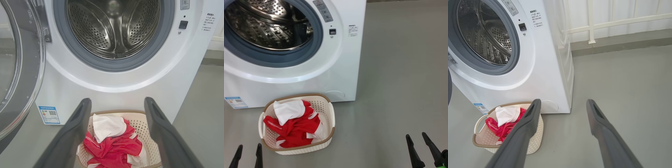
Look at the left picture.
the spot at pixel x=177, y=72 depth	47.1 cm
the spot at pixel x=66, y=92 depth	53.1 cm
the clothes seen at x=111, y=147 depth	49.5 cm
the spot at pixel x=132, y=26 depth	45.0 cm
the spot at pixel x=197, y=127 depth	70.2 cm
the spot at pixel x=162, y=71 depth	48.6 cm
